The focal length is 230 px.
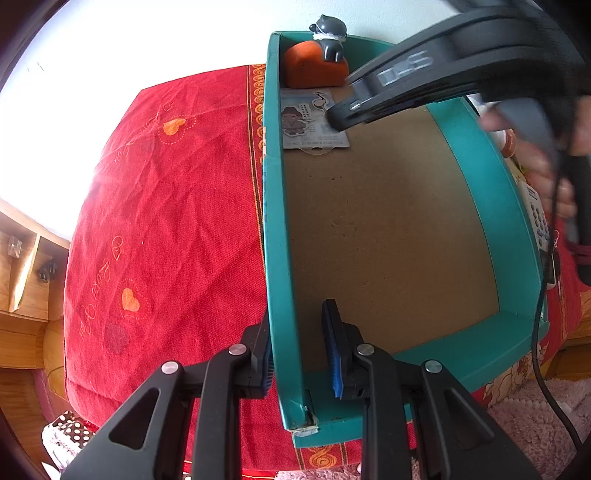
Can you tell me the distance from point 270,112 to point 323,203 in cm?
7.0

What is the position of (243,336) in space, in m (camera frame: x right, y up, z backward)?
(-0.024, -0.037, -0.088)

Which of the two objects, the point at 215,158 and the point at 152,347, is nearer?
the point at 152,347

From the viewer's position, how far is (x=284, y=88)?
0.621 feet

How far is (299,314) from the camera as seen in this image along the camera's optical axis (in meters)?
0.129

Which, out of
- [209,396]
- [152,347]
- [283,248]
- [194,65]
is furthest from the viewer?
[194,65]

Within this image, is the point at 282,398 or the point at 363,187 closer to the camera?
the point at 282,398

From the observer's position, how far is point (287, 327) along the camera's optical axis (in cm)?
7.8

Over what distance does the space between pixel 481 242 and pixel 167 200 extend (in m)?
0.260

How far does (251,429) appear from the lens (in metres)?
0.105

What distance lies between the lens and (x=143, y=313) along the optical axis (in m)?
0.123

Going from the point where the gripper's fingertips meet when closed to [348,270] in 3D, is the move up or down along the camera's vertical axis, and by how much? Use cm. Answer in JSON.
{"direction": "up", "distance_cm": 2.0}

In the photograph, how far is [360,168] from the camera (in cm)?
16.3

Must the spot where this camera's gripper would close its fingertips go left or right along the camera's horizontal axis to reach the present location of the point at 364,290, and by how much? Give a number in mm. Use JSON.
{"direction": "right", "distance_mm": 40}

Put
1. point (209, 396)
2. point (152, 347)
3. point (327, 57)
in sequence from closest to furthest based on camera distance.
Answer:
point (209, 396), point (152, 347), point (327, 57)

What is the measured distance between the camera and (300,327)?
0.416ft

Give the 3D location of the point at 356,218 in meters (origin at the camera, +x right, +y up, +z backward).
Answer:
(0.038, 0.020, -0.150)

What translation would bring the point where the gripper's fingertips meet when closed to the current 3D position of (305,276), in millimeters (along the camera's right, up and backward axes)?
(3, 18, -6)

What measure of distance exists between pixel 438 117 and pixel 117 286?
13.54 inches

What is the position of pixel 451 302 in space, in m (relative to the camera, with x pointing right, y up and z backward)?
(0.110, -0.040, -0.135)

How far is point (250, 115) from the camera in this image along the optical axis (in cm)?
17.9

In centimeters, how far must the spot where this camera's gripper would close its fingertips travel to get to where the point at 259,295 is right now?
2.5

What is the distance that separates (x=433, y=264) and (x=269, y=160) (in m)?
0.130

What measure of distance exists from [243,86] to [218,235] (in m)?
0.174

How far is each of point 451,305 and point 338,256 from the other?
93 mm

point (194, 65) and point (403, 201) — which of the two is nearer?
point (403, 201)

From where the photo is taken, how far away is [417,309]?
5.23 inches
